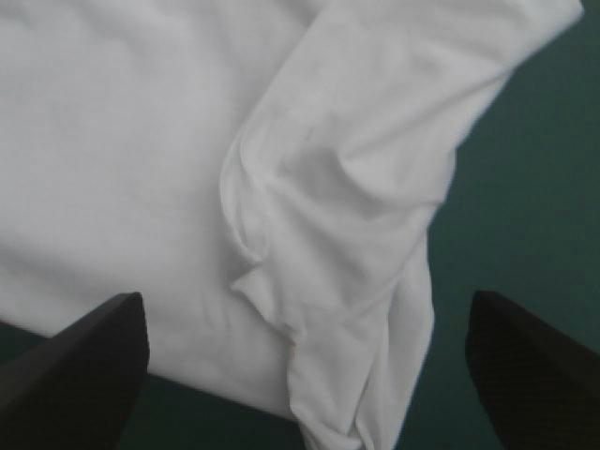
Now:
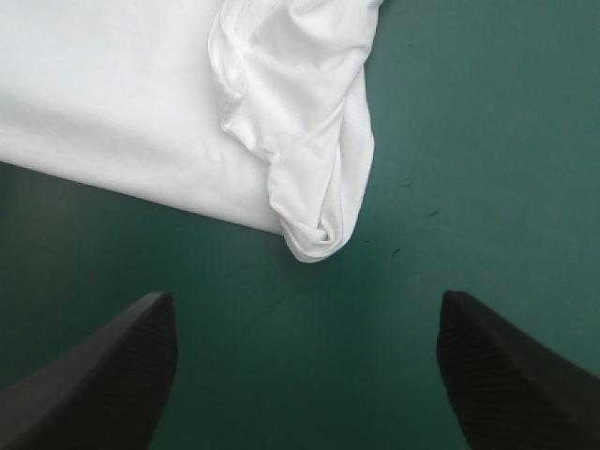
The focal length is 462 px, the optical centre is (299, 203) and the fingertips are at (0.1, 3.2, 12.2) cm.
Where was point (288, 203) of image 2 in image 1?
[313, 401]
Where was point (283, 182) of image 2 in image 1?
[309, 374]
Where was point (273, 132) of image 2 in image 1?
[300, 303]
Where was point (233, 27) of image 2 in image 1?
[256, 154]
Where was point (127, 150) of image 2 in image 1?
[100, 300]
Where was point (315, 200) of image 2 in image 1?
[350, 396]
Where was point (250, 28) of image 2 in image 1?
[279, 153]
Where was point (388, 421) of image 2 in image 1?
out of view
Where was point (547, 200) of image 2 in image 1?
out of view
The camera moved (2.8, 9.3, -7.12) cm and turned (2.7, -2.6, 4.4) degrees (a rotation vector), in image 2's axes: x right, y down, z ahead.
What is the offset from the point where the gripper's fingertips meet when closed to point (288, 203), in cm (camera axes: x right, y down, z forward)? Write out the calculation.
Match in image 1: (313, 401)
Lens distortion: small
Corrected for the turn = (313, 401) rotated by (-2.7, 2.6, -4.4) degrees = (351, 425)
Disparity in y = 425 - 203 = 222 px
Pixels from centre = 425 - 203 = 222 px
Depth = (focal length * move down - pixels from centre * move ahead) / disparity = (462 * 9.3 - 222 * (-7.12)) / 222 = (4296.6 - (-1580.64)) / 222 = 5877.24 / 222 = 26.5 cm
Right of the camera = (x - centre x) * depth / focal length = (288 - 299) * 26.5 / 462 = -0.6 cm
Down from the camera = (y - centre y) * depth / focal length = (203 - 203) * 26.5 / 462 = 0.0 cm
Offset = (right, down, depth) - fingertips = (-0.6, 0.0, 26.5) - (0.1, 3.2, 12.2) = (-0.7, -3.2, 14.3) cm
If I closed now, would that point be between the fingertips? no
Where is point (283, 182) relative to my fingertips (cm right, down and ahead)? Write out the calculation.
Match in image 1: (309, 374)
Lens distortion: small
Corrected for the turn = (309, 374) rotated by (-2.7, 2.6, -4.4) degrees = (345, 398)
Disparity in y = 398 - 182 = 216 px
Pixels from centre = 398 - 203 = 195 px
Depth = (focal length * move down - pixels from centre * move ahead) / disparity = (462 * 9.3 - 195 * (-7.12)) / 216 = (4296.6 - (-1388.4)) / 216 = 5685 / 216 = 26.3 cm
Right of the camera = (x - centre x) * depth / focal length = (283 - 299) * 26.3 / 462 = -0.9 cm
Down from the camera = (y - centre y) * depth / focal length = (182 - 203) * 26.3 / 462 = -1.2 cm
Offset = (right, down, depth) - fingertips = (-0.9, -1.2, 26.3) - (0.1, 3.2, 12.2) = (-1.0, -4.4, 14.1) cm
If I closed now, would that point be between the fingertips? no
